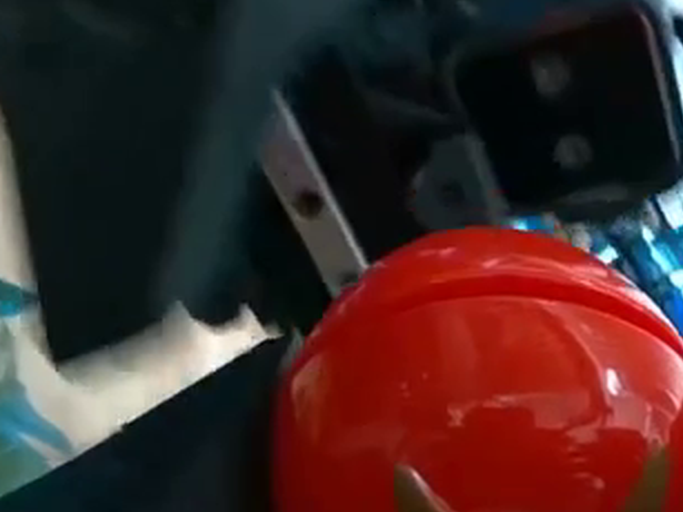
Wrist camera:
Find the real distance, not the image one, between the point at column 610, row 508 and the point at column 290, row 510.
Answer: 3.5 cm
From this vantage point, how far off is the point at column 303, row 245?
Answer: 15.3 cm
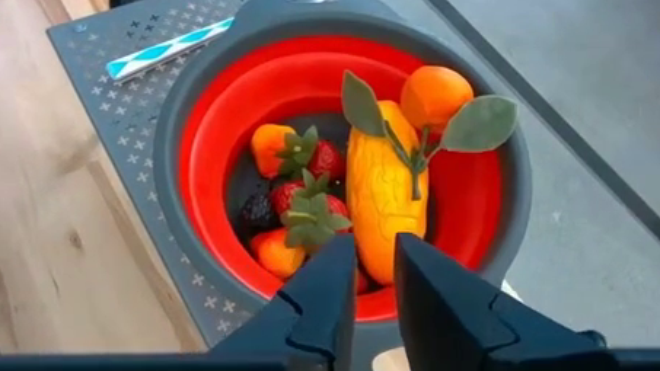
Find the real distance, not the image one, between the point at column 558, row 307 and the point at column 481, row 208.
Answer: 127.3 cm
From this vantage point, how far off is the point at column 346, row 275?
Answer: 8.3 cm
